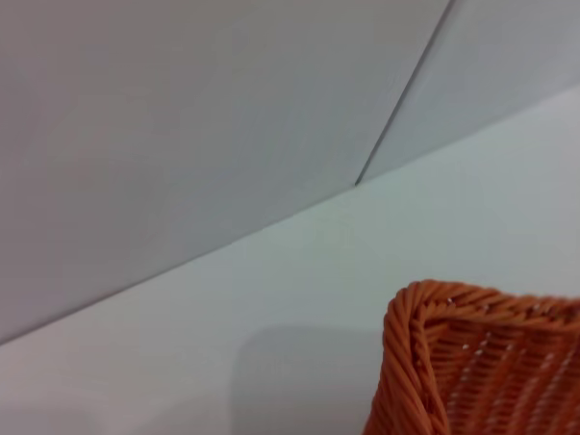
The spot at (311, 335): less than 71 cm from camera?
A: Yes B: No
A
Guess how far the spot at (329, 238) is from the lens.
A: 22.4 cm B: 37.2 cm C: 61.8 cm D: 102.7 cm
B
distance from camera to the spot at (360, 252)?
A: 37.1 cm B: 65.5 cm
A
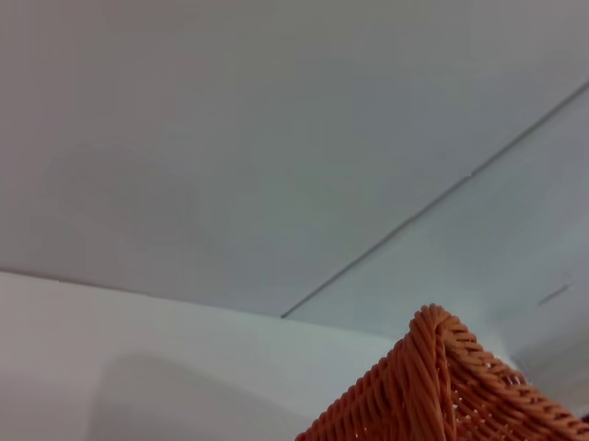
The spot at (398, 321): less than 120 cm from camera?
A: No B: Yes
B
Guess how far the spot at (13, 54) is from the lens.
A: 21.4 cm B: 35.9 cm
A
distance from camera to the spot at (430, 272)?
A: 14.4 cm B: 27.5 cm C: 100.2 cm D: 52.5 cm
D
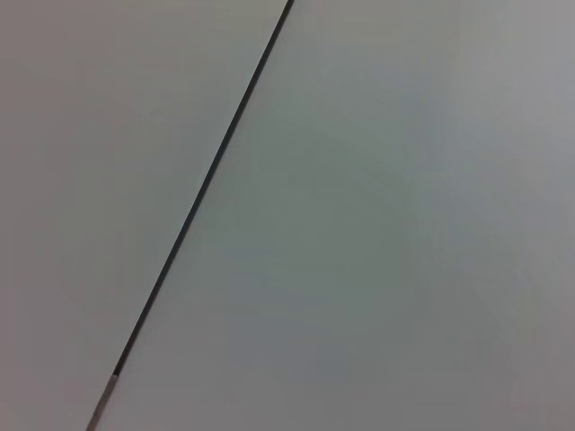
The pale grey wall panel at (378, 233): less than 20 cm from camera?
A: Yes B: No
B
Guess how far the spot at (367, 156) is from the lens.
A: 60.4 cm B: 10.8 cm C: 19.2 cm D: 34.1 cm
D
distance from camera to the spot at (181, 151)?
A: 6.9 cm B: 14.5 cm C: 30.3 cm D: 3.3 cm
C
